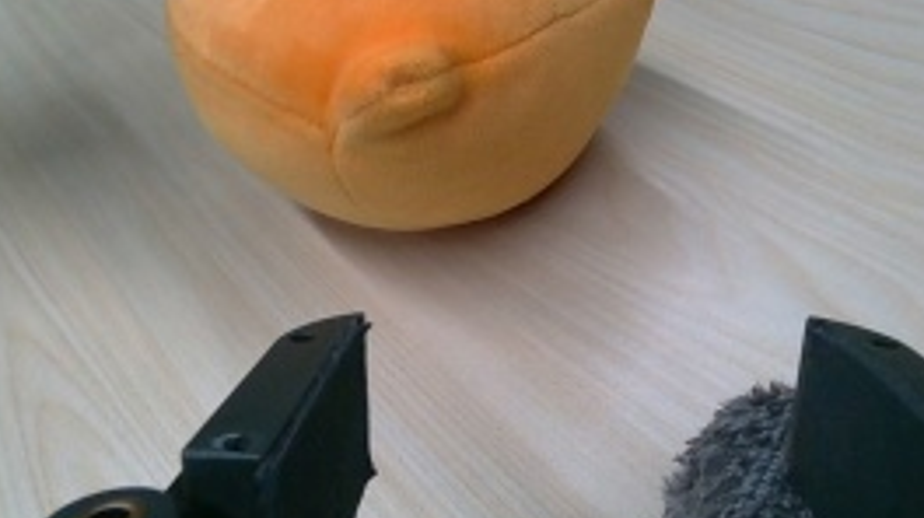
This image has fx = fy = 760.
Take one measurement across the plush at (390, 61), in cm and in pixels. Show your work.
Real span ~ 12.1 cm
Opposite edges: (176, 61), (631, 61)
Span in pixels = 631 - 176 = 455 px
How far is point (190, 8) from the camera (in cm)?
19.1
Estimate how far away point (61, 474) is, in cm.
21.6
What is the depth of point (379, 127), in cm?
17.7
